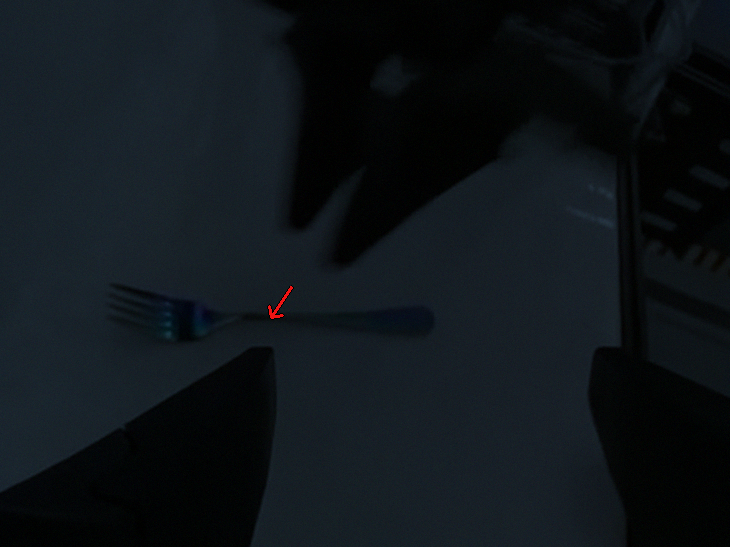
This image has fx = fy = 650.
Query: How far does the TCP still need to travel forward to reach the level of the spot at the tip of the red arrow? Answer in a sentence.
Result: Moving straight along its axis, the tool tip reaches the level of the spot at the tip of the red arrow after 24.8 centimeters.
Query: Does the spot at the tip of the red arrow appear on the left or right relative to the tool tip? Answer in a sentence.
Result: To reach the spot at the tip of the red arrow, the hand has to go left.
